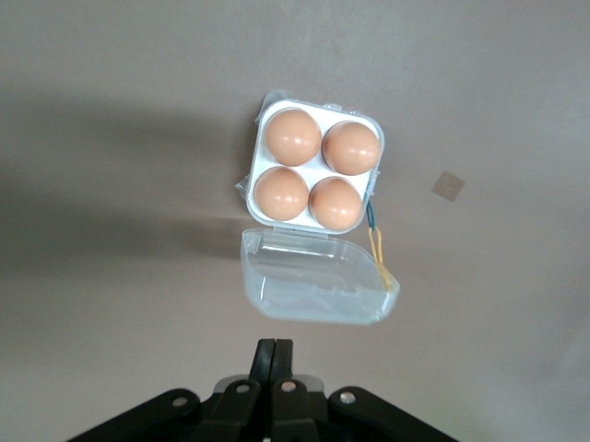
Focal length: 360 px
distance between the orange-brown egg at (335, 202) and the lid at (320, 283): 75 millimetres.
the orange-brown egg at (335, 202) span across: 43 millimetres.
farther from camera (the orange-brown egg at (335, 202) vs the lid at (320, 283)): The orange-brown egg.
